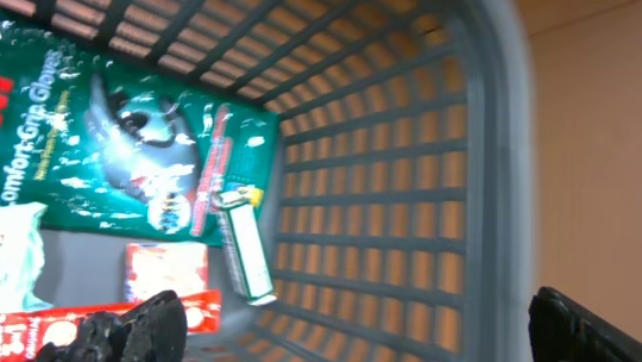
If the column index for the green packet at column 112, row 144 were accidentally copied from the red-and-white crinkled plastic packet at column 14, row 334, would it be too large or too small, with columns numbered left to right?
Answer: too small
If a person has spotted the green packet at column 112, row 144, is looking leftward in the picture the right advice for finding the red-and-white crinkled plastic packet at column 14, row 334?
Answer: yes
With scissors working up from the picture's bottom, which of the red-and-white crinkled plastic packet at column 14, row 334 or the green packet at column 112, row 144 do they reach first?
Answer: the red-and-white crinkled plastic packet
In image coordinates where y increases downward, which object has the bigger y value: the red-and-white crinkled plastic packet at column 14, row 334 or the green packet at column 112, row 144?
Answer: the red-and-white crinkled plastic packet
